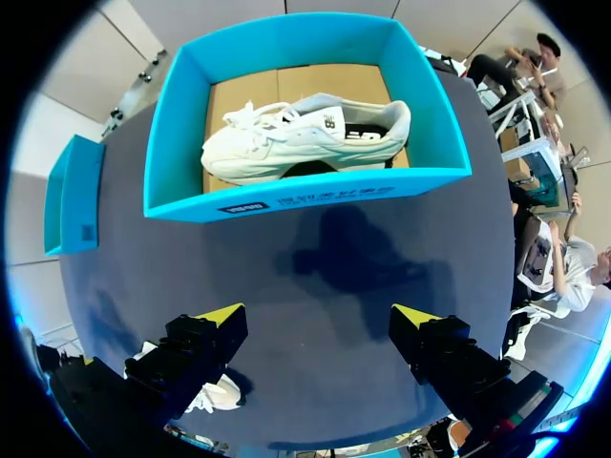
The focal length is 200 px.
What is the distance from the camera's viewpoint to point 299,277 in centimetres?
30.5

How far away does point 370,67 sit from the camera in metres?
0.299

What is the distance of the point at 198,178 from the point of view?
279mm

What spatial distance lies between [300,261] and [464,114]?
491mm

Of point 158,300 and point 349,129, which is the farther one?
point 158,300

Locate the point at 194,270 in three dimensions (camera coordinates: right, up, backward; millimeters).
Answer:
(-217, -62, -300)

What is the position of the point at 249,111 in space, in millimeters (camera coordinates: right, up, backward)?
(-84, 151, -202)

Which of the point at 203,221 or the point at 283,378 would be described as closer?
the point at 203,221

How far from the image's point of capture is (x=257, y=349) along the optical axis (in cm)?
30.4

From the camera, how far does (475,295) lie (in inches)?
12.45

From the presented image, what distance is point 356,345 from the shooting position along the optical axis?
1.014 ft

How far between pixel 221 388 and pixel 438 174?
1.492 feet

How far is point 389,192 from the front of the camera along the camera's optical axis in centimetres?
25.4

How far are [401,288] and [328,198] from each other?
194 millimetres

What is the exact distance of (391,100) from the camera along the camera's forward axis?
0.981 ft

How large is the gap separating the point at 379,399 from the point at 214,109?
2.245ft

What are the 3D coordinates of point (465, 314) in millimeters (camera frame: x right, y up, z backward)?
(310, -168, -316)

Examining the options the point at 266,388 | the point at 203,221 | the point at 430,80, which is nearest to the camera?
the point at 430,80

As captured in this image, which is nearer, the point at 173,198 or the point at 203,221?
the point at 173,198

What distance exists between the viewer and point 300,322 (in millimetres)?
306

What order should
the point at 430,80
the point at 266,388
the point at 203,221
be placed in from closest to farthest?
1. the point at 430,80
2. the point at 203,221
3. the point at 266,388

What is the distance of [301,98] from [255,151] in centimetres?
16.8

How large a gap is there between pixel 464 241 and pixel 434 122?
0.233 meters
